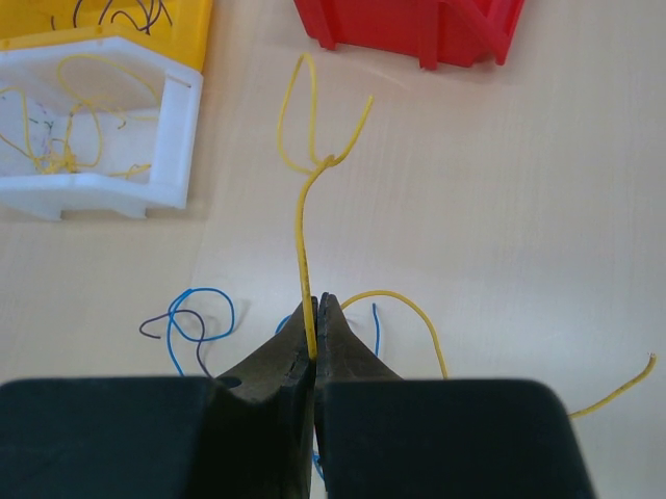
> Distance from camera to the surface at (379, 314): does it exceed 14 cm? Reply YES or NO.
YES
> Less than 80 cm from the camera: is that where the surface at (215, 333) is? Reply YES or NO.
YES
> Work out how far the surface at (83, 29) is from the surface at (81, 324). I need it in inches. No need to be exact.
Best guess: 9 in.
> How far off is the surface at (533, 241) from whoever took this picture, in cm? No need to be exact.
28 cm from the camera.
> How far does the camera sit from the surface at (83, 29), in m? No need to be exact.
About 0.31 m.
